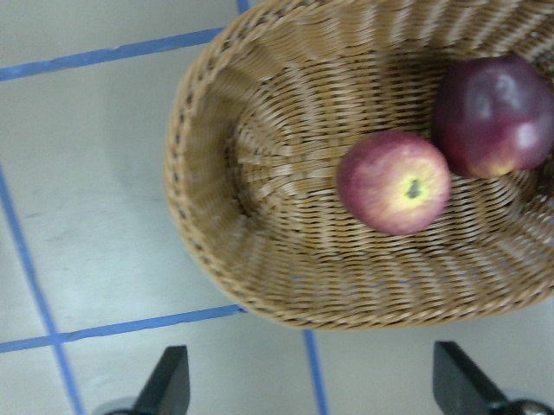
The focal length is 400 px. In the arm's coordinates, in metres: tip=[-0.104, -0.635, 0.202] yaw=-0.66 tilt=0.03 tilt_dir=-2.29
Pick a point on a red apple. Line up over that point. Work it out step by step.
Red apple: pixel (393, 175)
Going straight down, the gripper lands at: (293, 244)
Gap right in the picture ≈ 0.067 m
Gap up in the picture ≈ 0.061 m
Picture right, in the arm's axes = (cos(yaw), sin(yaw)) = (cos(-0.66), sin(-0.66)) = (0.790, -0.613)
Picture up, in the arm's axes = (-sin(yaw), cos(yaw)) = (0.613, 0.790)
Move = gap right × picture right + gap up × picture up = 0.067 × (0.790, -0.613) + 0.061 × (0.613, 0.790) = (0.090, 0.007) m
Target = tip + move = (-0.104, -0.635) + (0.090, 0.007) = (-0.014, -0.628) m
Length of the move = √(0.090² + 0.007²) = 0.090 m
Lined up before moving (within 0.02 m)? 0.090 ≥ 0.02, so no
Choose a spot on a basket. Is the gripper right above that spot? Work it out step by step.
Basket: pixel (305, 77)
Going straight down, the gripper lands at: (293, 244)
Gap right in the picture ≈ 0.012 m
Gap up in the picture ≈ 0.136 m
Picture right, in the arm's axes = (cos(yaw), sin(yaw)) = (cos(-0.66), sin(-0.66)) = (0.790, -0.613)
Picture up, in the arm's axes = (-sin(yaw), cos(yaw)) = (0.613, 0.790)
Move = gap right × picture right + gap up × picture up = 0.012 × (0.790, -0.613) + 0.136 × (0.613, 0.790) = (0.093, 0.100) m
Target = tip + move = (-0.104, -0.635) + (0.093, 0.100) = (-0.011, -0.535) m
Length of the move = √(0.093² + 0.100²) = 0.137 m
Lined up (within 0.02 m)? 0.137 ≥ 0.02, so no
